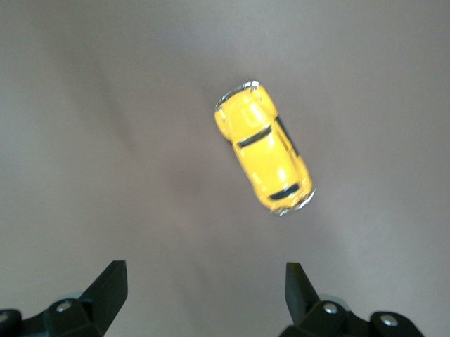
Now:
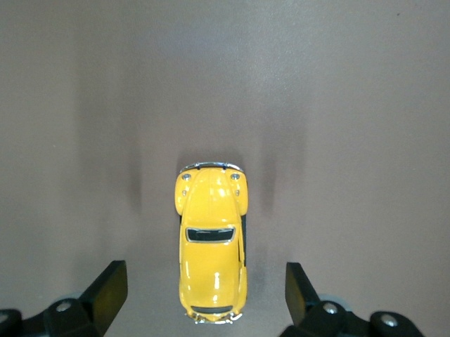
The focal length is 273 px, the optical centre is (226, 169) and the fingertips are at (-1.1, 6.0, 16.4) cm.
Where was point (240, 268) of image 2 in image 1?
[291, 152]
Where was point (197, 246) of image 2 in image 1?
[250, 149]
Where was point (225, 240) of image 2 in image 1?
[267, 134]
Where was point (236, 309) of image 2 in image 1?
[305, 186]
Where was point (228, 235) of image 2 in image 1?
[267, 131]
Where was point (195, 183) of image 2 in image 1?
[227, 110]
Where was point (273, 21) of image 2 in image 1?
out of view
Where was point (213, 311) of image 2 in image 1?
[287, 193]
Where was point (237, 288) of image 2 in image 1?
[295, 167]
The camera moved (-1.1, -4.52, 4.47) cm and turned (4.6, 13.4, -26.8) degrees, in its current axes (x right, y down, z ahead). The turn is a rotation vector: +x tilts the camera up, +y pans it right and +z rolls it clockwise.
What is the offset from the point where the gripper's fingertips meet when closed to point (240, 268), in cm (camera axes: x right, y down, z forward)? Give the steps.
Match in image 1: (291, 152)
Lens distortion: small
With the camera's turn undone = (291, 152) rotated by (-4.6, -13.4, 26.8) degrees = (224, 189)
Parallax in y = 189 - 268 = -79 px
Pixels from centre = 189 - 169 = 20 px
Depth = (focal length * move down - pixels from centre * move ahead) / parallax = (273 * (-4.52) - 20 * 4.47) / (-79) = (-1233.96 - 89.4) / (-79) = -1323.36 / (-79) = 16.8 cm
Right of the camera = (x - centre x) * depth / focal length = (240 - 226) * 16.8 / 273 = 0.9 cm
Down from the camera = (y - centre y) * depth / focal length = (268 - 169) * 16.8 / 273 = 6.1 cm
From the fingertips = (right, down, depth) - fingertips = (0.9, 6.1, 16.8) - (-1.1, 6.0, 16.4) = (2.0, 0.1, 0.4) cm
Is that point where the fingertips would close? yes
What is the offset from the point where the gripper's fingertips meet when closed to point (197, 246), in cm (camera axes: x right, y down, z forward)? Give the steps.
Match in image 1: (250, 149)
Lens distortion: small
With the camera's turn undone = (250, 149) rotated by (-4.6, -13.4, 26.8) degrees = (190, 168)
Parallax in y = 168 - 246 = -78 px
Pixels from centre = 168 - 169 = -1 px
Depth = (focal length * move down - pixels from centre * move ahead) / parallax = (273 * (-4.52) - (-1) * 4.47) / (-78) = (-1233.96 - (-4.47)) / (-78) = -1229.49 / (-78) = 15.8 cm
Right of the camera = (x - centre x) * depth / focal length = (197 - 226) * 15.8 / 273 = -1.7 cm
Down from the camera = (y - centre y) * depth / focal length = (246 - 169) * 15.8 / 273 = 4.5 cm
From the fingertips = (right, down, depth) - fingertips = (-1.7, 4.5, 15.8) - (-1.1, 6.0, 16.4) = (-0.6, -1.5, -0.6) cm
Is that point where the fingertips would close? maybe
